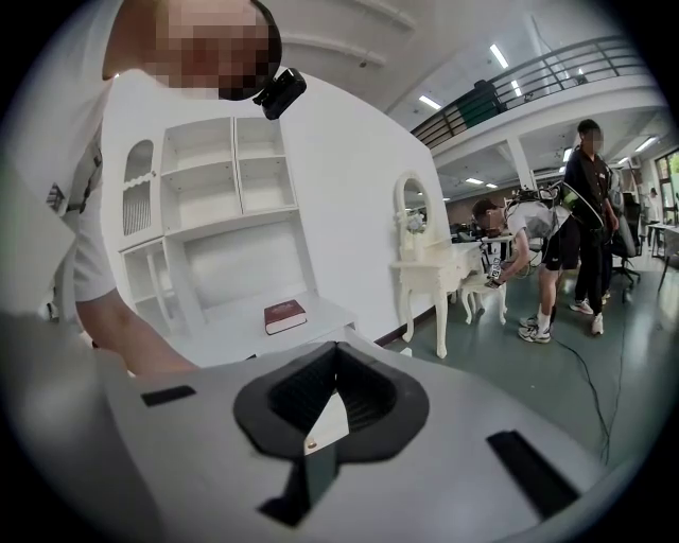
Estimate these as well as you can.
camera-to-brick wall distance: no brick wall in this image
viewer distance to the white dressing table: 101.9 centimetres
